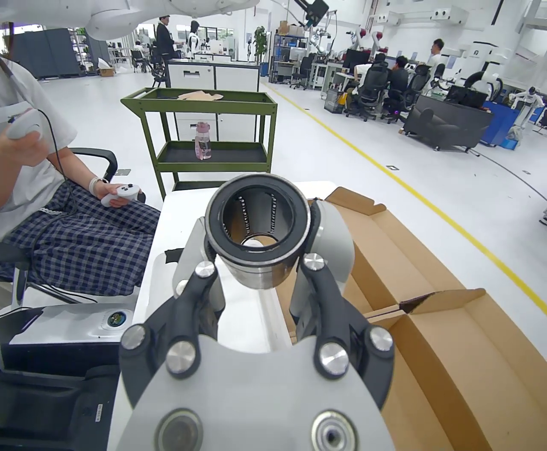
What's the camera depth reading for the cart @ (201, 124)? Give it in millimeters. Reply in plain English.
The cart @ (201, 124) sits about 1203 mm away.
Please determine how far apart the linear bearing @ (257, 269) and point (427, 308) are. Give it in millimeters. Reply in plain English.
About 389 mm apart.
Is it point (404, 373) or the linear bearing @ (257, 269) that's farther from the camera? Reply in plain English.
The farther one is point (404, 373).
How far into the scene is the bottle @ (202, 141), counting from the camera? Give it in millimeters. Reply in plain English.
About 1226 mm.
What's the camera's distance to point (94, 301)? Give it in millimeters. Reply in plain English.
626 mm or so.
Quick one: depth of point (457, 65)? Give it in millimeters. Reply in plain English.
Estimated at 2791 mm.
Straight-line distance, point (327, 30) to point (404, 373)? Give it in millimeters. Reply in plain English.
7015 mm
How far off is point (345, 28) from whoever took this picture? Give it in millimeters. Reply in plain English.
Maybe 4977 mm.
